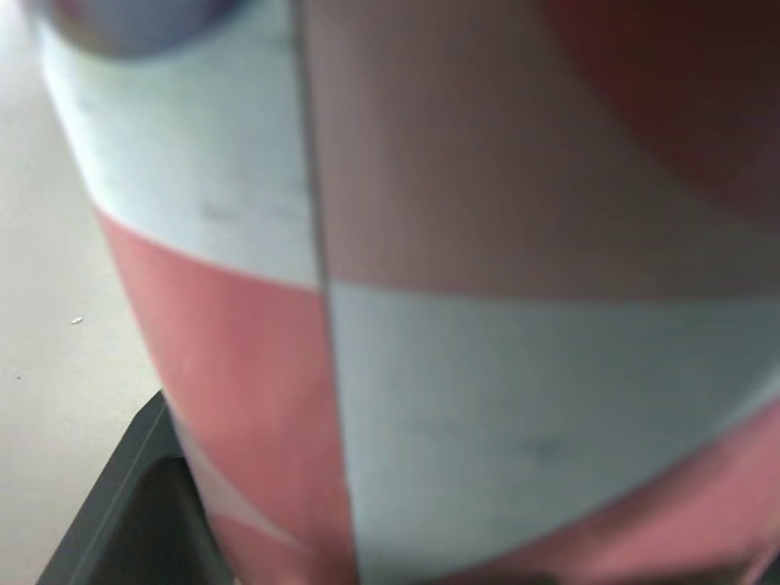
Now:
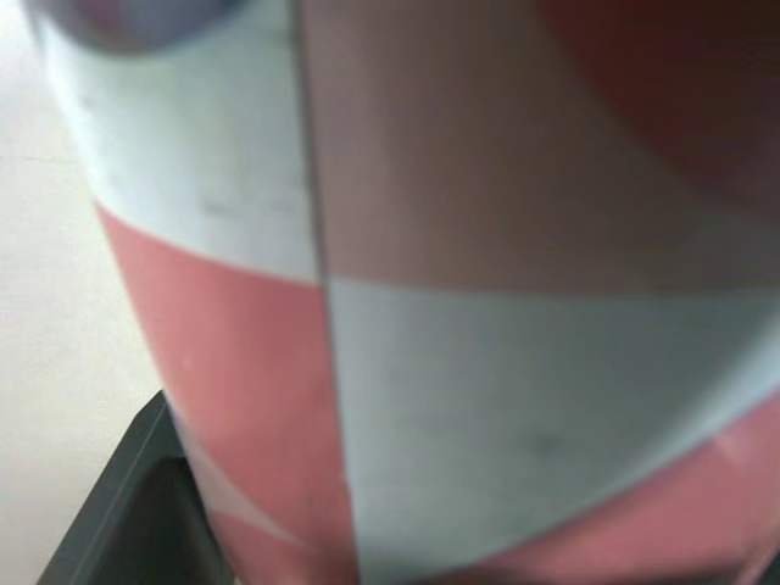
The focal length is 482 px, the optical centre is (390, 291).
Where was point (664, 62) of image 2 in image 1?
on the gripper
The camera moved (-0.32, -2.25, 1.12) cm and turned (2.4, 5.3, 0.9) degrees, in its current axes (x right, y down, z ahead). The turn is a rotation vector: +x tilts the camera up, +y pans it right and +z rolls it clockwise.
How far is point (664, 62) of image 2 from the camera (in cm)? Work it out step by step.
Match in image 1: it moves with the camera, so can't triangulate
Depth by eye ≈ 3.2 cm
